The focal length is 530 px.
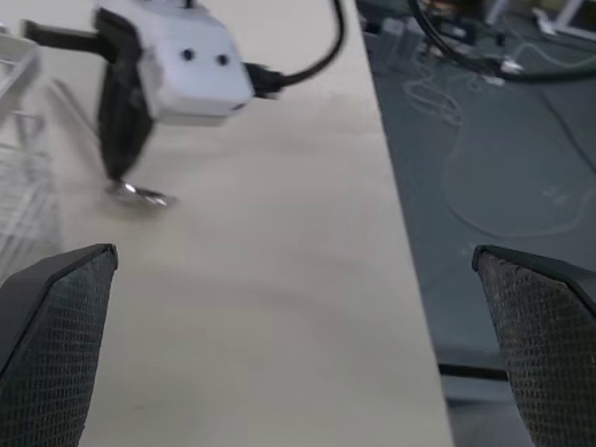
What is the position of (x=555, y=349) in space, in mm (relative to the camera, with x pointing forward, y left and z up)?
(80, -37, -18)

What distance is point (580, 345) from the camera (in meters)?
0.074

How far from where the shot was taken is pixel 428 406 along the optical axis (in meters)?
0.286

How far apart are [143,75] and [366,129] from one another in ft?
0.752

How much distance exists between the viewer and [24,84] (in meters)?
0.196

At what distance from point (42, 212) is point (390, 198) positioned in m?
0.244

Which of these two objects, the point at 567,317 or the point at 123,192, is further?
the point at 123,192

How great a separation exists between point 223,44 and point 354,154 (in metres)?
0.177

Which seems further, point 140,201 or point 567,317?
point 140,201

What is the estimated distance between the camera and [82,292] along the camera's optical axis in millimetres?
81

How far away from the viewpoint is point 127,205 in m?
0.328

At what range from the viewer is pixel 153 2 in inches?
10.80

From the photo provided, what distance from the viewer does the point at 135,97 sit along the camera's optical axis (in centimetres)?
27.6

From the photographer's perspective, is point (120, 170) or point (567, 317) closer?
point (567, 317)

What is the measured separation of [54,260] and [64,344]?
0.057 ft

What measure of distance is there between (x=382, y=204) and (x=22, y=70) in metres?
0.262

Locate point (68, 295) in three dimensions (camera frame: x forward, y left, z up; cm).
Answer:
(7.5, 3.4, -1.1)

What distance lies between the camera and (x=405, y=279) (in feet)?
1.132

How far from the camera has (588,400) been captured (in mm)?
73

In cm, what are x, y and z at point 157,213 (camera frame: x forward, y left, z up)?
(33.0, 9.0, 0.6)
